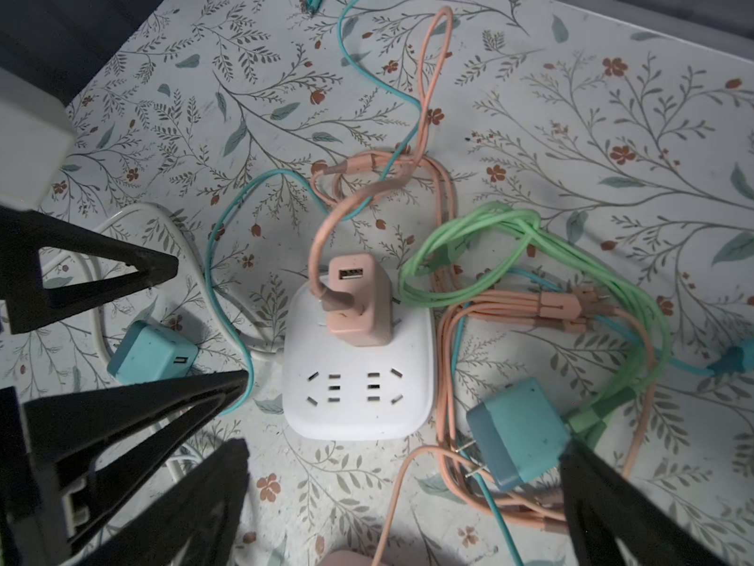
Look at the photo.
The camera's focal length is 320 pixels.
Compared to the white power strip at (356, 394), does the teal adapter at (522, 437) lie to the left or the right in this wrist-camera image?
right
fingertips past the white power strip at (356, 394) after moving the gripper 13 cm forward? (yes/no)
yes
